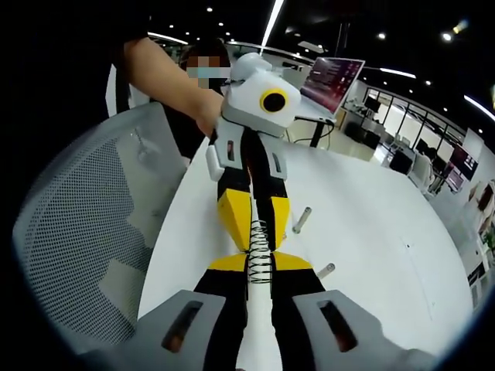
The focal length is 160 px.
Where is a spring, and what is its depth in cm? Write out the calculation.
Position in the image: (258, 254)
Edges: (247, 251), (271, 251)
Apparent size = 271 - 247 = 24 px
Physical size ~ 1.8 cm
Depth = focal length * physical size / apparent size = 160 * 1.8 / 24 = 12.0 cm
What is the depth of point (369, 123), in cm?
395.1
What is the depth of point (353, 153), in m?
3.243
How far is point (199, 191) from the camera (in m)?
0.316
